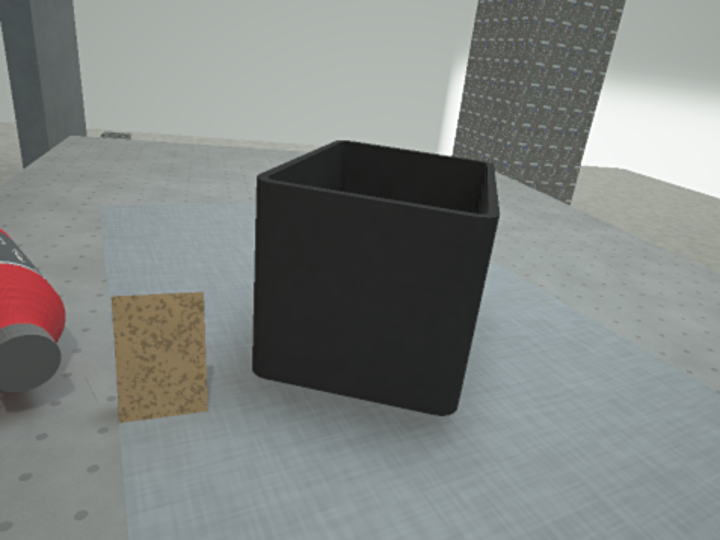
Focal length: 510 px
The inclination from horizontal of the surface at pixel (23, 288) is 39°.
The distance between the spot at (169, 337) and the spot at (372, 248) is 11cm.
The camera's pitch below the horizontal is 22°.
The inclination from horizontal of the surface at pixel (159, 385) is 75°.
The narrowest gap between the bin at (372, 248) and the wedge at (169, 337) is 3cm.
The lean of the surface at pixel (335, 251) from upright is 0°.
